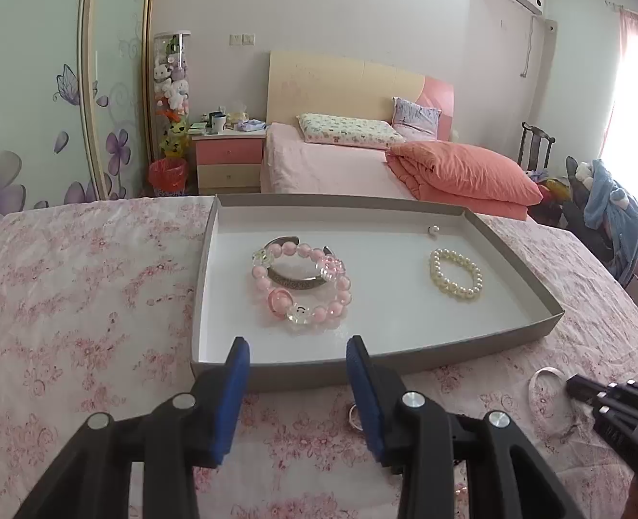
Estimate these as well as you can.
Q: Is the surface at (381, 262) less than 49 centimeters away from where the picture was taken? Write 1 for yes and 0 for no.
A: 1
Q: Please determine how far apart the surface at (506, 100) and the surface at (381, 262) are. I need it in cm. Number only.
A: 298.7
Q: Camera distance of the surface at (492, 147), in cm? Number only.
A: 243.5
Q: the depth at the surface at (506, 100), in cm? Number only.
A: 213.2
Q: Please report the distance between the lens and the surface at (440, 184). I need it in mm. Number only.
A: 1100
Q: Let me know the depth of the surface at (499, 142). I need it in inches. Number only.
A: 94.9
